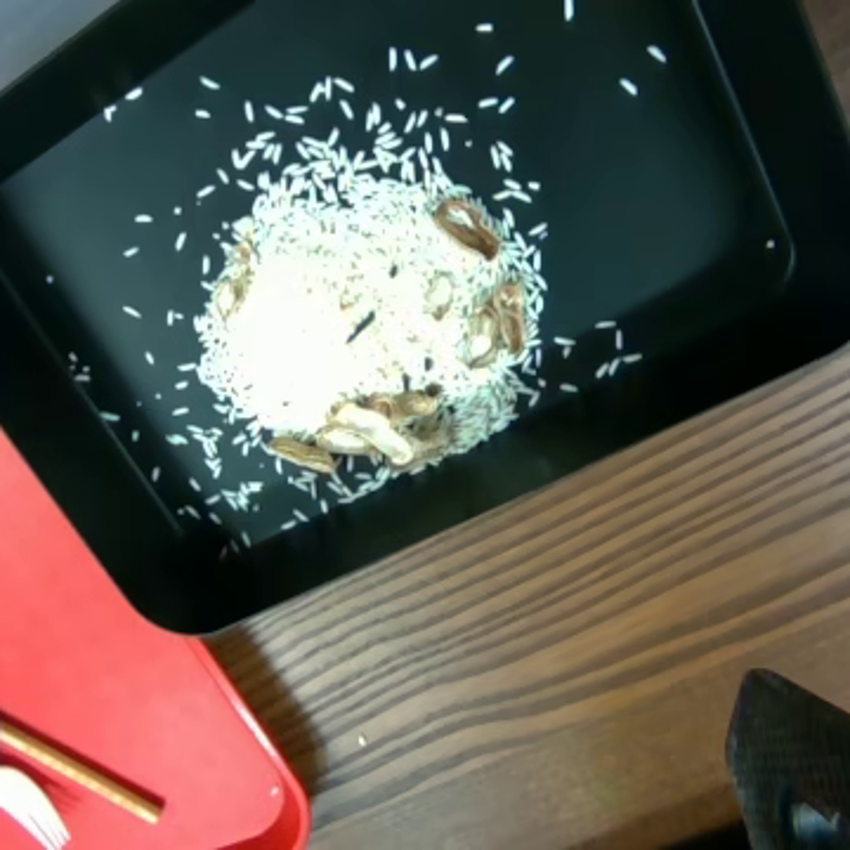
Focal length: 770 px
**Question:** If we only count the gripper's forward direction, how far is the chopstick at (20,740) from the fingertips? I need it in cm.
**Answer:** 19.1cm

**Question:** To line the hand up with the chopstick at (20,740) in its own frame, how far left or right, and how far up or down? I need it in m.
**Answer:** 0.162m to the left; 0.213m down

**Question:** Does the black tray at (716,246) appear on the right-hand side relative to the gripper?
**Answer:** Yes

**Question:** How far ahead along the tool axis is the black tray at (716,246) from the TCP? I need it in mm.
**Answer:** 183mm

